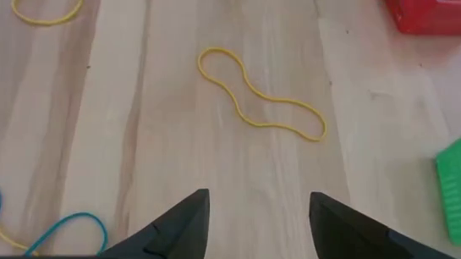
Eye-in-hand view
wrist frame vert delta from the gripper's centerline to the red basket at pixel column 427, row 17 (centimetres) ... 9.4 up
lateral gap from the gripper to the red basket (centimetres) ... 21.3 to the right
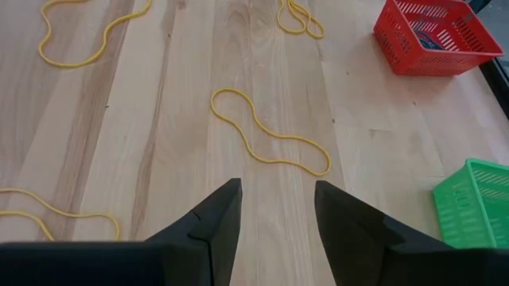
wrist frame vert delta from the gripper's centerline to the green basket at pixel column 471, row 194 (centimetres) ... 6.9 down
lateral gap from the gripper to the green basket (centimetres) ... 18.5 to the right
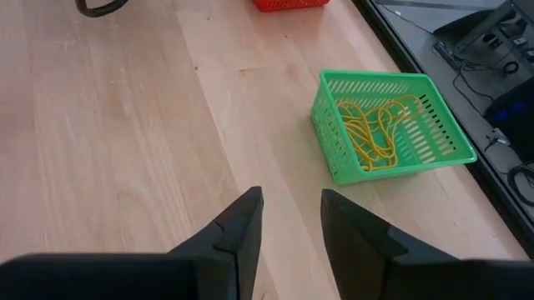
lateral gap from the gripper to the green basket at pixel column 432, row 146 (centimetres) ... 17.7 to the right
